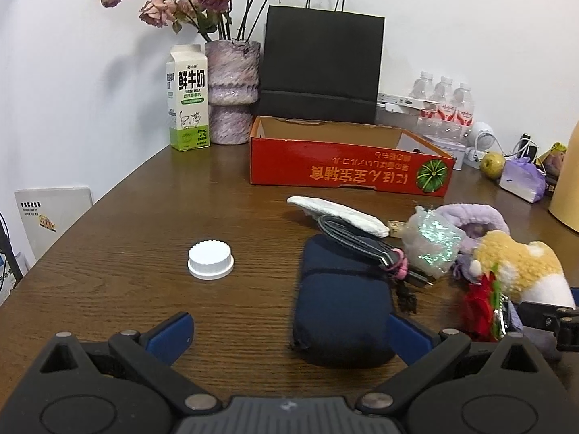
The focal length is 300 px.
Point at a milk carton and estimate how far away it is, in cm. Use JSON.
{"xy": [187, 72], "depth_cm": 51.4}
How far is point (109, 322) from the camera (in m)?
0.195
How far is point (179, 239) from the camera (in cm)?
30.0
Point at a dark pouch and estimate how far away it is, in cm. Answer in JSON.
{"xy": [343, 303], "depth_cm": 19.9}
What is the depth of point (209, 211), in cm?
35.9
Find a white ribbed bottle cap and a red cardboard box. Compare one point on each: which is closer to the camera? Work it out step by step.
White ribbed bottle cap: at (209, 257), depth: about 25.0 cm
Red cardboard box: at (292, 152), depth: about 40.9 cm
Comparison: 25.0 < 40.9
Answer: white ribbed bottle cap
